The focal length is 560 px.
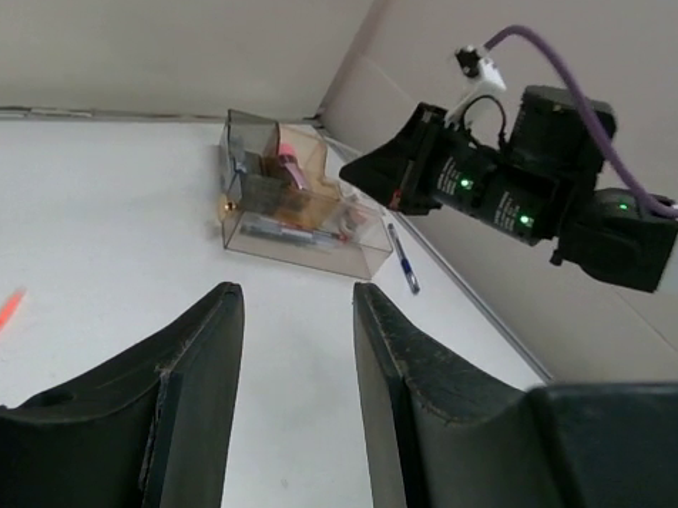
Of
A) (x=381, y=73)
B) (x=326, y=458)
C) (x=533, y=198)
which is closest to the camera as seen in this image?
(x=533, y=198)

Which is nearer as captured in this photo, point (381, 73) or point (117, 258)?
point (117, 258)

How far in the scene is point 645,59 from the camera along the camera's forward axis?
73.1 centimetres

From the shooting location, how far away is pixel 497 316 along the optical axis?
936mm

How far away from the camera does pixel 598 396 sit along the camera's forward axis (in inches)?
1.36

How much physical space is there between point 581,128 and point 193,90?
638 mm

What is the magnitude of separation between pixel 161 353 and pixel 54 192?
2.007 feet

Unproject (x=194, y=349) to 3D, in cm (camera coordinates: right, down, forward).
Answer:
(-2.5, 1.6, 9.5)

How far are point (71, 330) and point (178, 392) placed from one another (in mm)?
489

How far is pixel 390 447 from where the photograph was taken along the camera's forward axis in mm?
77

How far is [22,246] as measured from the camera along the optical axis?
54.8cm

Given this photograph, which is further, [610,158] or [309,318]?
[309,318]

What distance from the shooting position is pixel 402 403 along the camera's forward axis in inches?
2.80

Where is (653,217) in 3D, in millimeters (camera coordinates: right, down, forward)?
(233, -28, 418)

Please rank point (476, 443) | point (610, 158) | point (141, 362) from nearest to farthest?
point (476, 443)
point (141, 362)
point (610, 158)

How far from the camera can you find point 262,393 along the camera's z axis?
1.873ft

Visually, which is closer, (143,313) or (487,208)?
(487,208)

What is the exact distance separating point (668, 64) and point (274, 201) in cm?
54.1

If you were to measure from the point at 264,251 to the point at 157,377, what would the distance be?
650 millimetres

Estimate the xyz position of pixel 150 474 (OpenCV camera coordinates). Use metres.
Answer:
(-0.023, 0.027, 0.068)

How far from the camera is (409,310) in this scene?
797mm

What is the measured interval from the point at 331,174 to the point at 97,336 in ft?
1.753

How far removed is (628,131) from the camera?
0.763m
